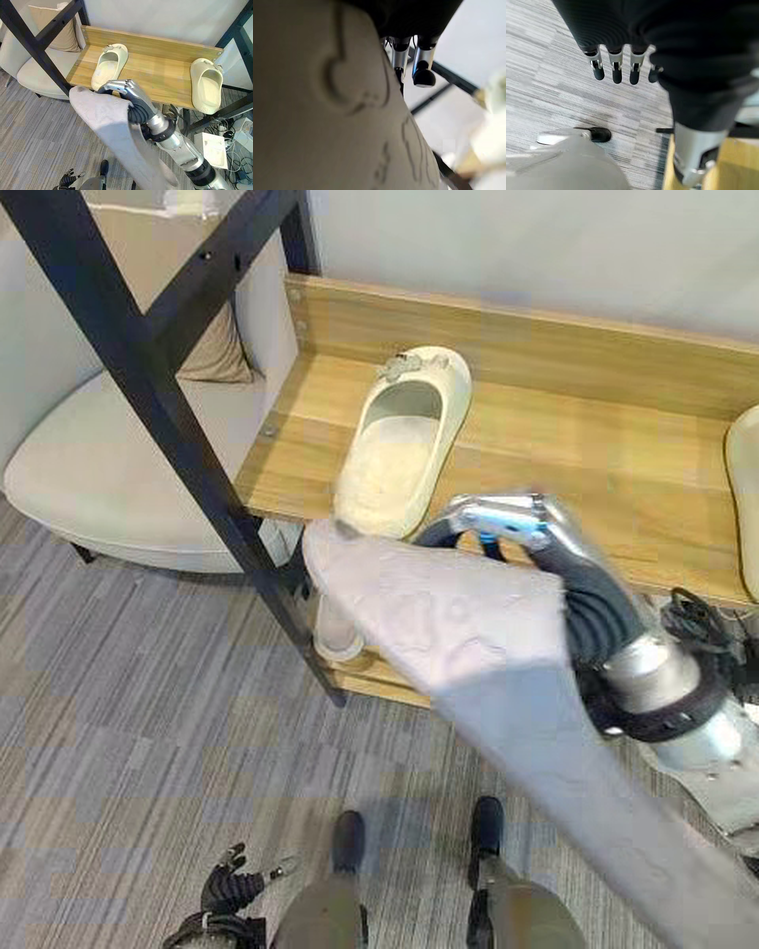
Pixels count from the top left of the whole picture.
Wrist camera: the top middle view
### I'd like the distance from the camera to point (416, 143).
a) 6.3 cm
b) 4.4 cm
a

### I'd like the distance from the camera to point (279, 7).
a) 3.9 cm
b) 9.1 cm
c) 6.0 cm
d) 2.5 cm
a

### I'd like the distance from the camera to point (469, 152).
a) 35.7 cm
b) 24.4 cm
b

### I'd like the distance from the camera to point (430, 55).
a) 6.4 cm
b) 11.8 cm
b

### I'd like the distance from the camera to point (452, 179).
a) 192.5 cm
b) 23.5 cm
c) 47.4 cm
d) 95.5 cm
b

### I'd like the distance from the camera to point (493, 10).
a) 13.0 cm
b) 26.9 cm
b

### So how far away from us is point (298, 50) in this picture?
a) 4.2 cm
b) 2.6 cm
a

